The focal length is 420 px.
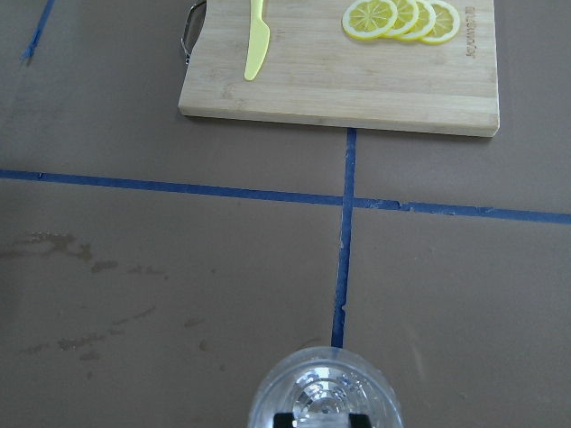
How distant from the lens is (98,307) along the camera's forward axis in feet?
1.30

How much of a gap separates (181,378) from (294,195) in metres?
0.20

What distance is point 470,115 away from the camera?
0.41 m

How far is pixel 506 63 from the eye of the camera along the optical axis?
17.77 inches

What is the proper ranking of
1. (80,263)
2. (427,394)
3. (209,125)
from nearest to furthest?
(427,394), (80,263), (209,125)

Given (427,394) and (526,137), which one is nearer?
(427,394)

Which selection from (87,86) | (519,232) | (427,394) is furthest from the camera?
(87,86)

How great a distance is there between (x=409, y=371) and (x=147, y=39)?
0.47 m

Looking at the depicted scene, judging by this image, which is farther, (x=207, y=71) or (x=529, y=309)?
(x=207, y=71)

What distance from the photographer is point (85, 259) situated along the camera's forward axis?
0.41m

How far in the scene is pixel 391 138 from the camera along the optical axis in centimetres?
43.2

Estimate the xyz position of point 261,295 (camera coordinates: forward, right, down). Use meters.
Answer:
(0.388, -0.023, 0.075)

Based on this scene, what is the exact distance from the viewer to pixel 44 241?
42.4cm

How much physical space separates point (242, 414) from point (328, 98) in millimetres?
312

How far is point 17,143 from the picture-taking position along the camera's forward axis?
1.537 feet

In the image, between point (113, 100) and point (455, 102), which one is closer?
point (455, 102)

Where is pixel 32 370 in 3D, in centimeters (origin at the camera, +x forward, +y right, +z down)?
(38.0, -23.2, 14.4)

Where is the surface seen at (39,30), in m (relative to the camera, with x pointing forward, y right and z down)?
(0.525, -0.312, -0.233)

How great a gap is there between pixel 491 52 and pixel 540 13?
99mm

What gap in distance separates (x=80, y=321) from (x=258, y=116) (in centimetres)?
26.6

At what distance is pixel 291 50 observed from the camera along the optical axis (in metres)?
0.46

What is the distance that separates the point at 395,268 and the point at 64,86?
0.43m

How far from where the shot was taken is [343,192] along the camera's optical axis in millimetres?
416
